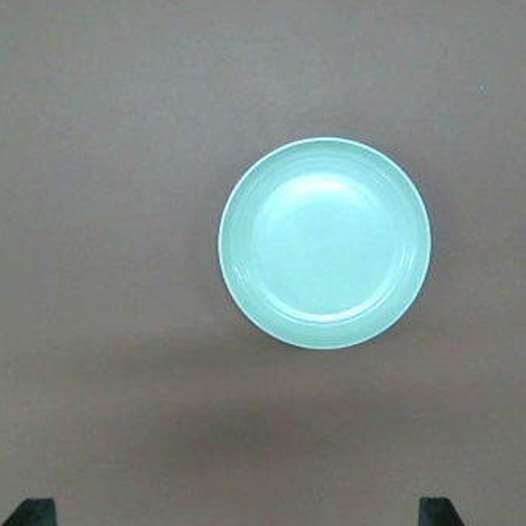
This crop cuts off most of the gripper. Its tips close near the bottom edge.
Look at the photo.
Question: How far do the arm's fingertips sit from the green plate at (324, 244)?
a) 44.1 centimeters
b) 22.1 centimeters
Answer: a

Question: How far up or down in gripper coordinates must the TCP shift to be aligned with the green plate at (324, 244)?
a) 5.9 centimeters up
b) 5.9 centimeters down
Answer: a

